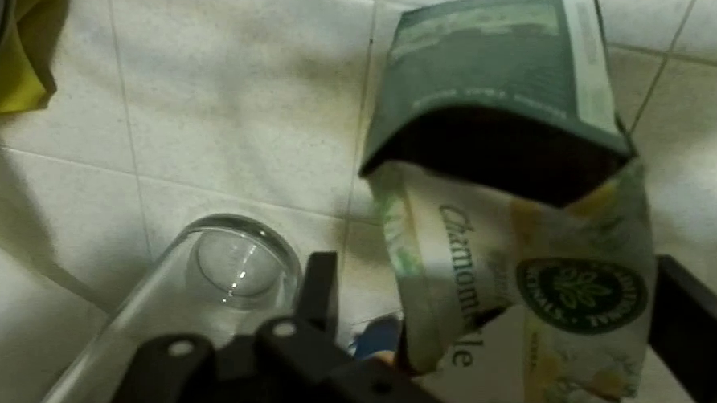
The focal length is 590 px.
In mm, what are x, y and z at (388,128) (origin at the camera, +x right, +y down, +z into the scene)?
(7, -16, 130)

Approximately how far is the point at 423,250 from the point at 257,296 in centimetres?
18.7

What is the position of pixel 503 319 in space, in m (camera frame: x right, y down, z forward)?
(0.039, 0.032, 0.157)

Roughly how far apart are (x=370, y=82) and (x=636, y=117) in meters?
0.106

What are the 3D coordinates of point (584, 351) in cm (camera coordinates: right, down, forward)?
(6.0, 4.0, 15.3)

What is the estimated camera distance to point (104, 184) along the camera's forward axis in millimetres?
307

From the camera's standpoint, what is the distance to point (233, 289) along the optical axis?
0.321 metres

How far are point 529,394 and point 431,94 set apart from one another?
0.302 ft

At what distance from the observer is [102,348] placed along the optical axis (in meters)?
0.232

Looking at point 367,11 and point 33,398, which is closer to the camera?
point 367,11

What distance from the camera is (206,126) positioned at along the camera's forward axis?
0.272 metres

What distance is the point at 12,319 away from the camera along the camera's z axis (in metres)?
0.382

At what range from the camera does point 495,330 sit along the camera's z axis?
0.159 meters

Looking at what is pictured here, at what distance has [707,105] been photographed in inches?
8.69

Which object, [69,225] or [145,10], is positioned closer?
[145,10]

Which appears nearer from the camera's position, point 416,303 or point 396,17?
point 416,303

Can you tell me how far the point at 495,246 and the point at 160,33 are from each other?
177mm

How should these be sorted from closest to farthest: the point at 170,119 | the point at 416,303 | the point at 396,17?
the point at 416,303, the point at 396,17, the point at 170,119

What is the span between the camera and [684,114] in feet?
0.737

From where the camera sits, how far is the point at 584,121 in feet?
0.396

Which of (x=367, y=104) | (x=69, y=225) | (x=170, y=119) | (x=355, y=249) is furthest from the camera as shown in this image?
(x=69, y=225)

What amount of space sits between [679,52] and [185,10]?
7.44 inches

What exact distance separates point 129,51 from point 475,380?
0.197 m
